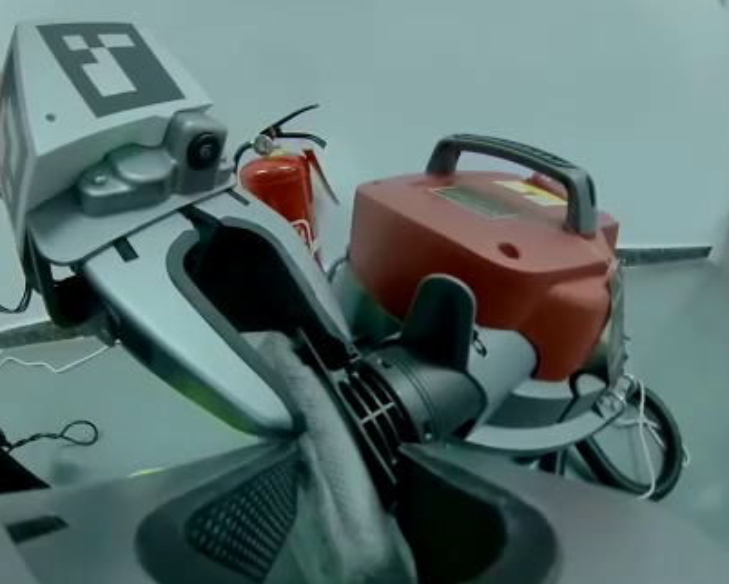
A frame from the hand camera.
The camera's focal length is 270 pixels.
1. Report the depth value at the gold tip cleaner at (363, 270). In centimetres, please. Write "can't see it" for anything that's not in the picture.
can't see it
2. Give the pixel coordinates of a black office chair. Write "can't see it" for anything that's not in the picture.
can't see it
